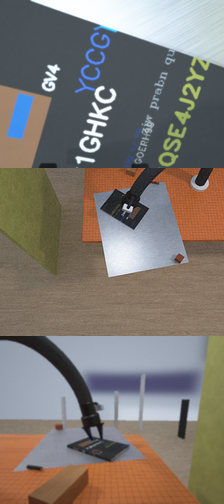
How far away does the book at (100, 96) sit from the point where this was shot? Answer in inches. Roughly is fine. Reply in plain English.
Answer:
Measured from the camera, the book at (100, 96) is 5 inches away.
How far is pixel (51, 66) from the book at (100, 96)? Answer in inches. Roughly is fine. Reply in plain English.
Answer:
A string stretched from pixel (51, 66) to the book at (100, 96) would measure 1 inch.
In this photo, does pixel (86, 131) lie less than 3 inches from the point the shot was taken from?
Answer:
no
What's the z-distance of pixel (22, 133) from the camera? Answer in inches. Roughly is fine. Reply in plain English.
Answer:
Pixel (22, 133) appears at a camera distance of 5 inches.
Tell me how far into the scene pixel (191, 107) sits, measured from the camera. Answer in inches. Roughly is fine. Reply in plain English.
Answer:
Pixel (191, 107) lies at roughly 5 inches from the camera.
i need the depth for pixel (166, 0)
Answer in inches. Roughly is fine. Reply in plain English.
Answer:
From the viewpoint of this photo, pixel (166, 0) is 5 inches away.
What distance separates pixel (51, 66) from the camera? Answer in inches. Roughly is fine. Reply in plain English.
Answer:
Pixel (51, 66) has a depth from the camera of 5 inches.
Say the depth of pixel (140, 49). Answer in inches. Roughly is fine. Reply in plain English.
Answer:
The camera is separated from pixel (140, 49) by 5 inches.
